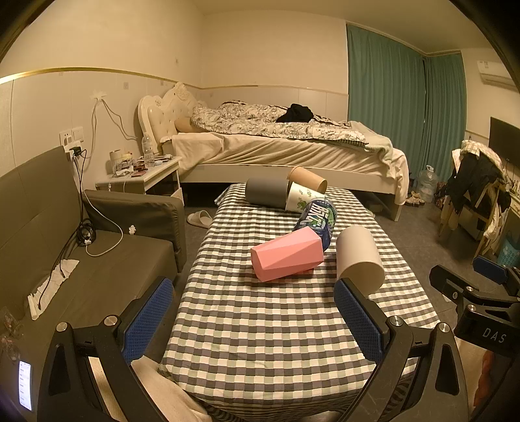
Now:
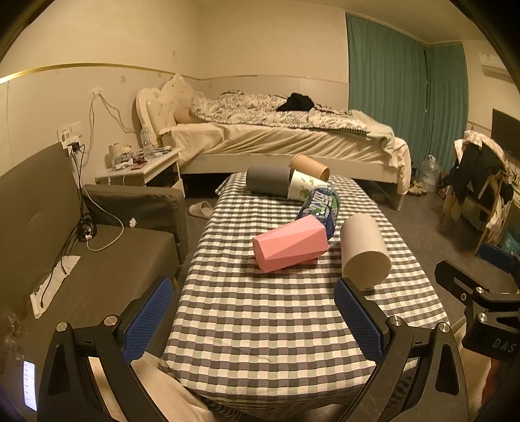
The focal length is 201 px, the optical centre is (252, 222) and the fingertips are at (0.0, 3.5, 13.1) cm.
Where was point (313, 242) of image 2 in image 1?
[310, 252]
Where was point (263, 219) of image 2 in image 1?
[261, 230]
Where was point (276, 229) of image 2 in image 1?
[273, 240]
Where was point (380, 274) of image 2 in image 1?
[374, 284]
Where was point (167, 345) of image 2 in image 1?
[167, 350]
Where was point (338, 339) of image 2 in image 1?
[332, 346]
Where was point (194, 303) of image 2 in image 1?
[193, 310]
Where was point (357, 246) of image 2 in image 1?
[352, 257]
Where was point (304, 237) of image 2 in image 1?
[301, 248]
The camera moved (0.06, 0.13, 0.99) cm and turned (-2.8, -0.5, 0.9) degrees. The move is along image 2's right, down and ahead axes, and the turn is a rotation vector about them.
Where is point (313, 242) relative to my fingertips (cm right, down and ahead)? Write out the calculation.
In image 1: (310, 252)
Lens distortion: small
Corrected for the turn = (310, 252) rotated by (2.8, 0.5, -0.9) degrees = (312, 241)
Parallax in x = 312 - 313 = -1 px, too small to triangulate
Depth by eye ~ 26.1 cm
Right of the camera ~ 8.2 cm
Down from the camera ~ 2.6 cm
From the fingertips = (right, down, depth) - fingertips = (8.2, 2.6, 26.1) - (0.0, 3.5, 13.1) = (8.2, -0.9, 13.0) cm
Would closing now pinch that exact spot? no
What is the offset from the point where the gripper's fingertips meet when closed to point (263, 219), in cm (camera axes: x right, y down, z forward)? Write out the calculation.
In image 1: (261, 230)
Lens distortion: small
Corrected for the turn = (261, 230) rotated by (2.8, 0.5, -0.9) degrees = (263, 220)
Parallax in y = 220 - 219 = 1 px, too small to triangulate
Depth by eye ~ 38.7 cm
Right of the camera = (x - centre x) * depth / focal length = (263 - 252) * 38.7 / 201 = 2.1 cm
Down from the camera = (y - centre y) * depth / focal length = (219 - 222) * 38.7 / 201 = -0.6 cm
From the fingertips = (right, down, depth) - fingertips = (2.1, -0.6, 38.7) - (0.0, 3.5, 13.1) = (2.1, -4.1, 25.6) cm
Would closing now pinch that exact spot? no
